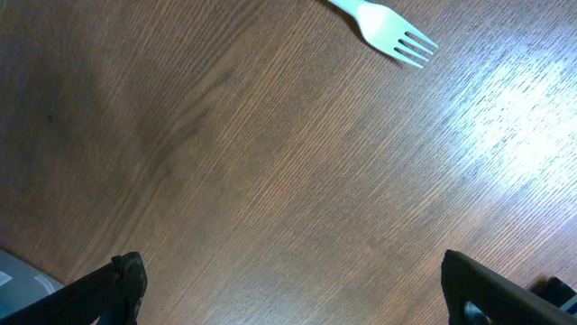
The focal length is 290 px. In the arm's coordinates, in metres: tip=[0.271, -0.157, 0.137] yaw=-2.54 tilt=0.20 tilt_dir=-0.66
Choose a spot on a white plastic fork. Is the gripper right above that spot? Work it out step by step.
White plastic fork: pixel (385, 28)
Spot straight below the gripper: (298, 161)
Offset right in the picture ≈ 0.060 m
Offset up in the picture ≈ 0.098 m
Picture right, in the arm's axes = (cos(yaw), sin(yaw)) = (cos(-2.54), sin(-2.54)) = (-0.824, -0.566)
Picture up, in the arm's axes = (-sin(yaw), cos(yaw)) = (0.566, -0.824)
Move = offset right × picture right + offset up × picture up = 0.060 × (-0.824, -0.566) + 0.098 × (0.566, -0.824) = (0.006, -0.115) m
Goal = tip + move = (0.271, -0.157) + (0.006, -0.115) = (0.277, -0.272) m
Length of the move = √(0.006² + (-0.115)²) = 0.115 m
Lined up (within 0.02 m)? 0.115 ≥ 0.02, so no
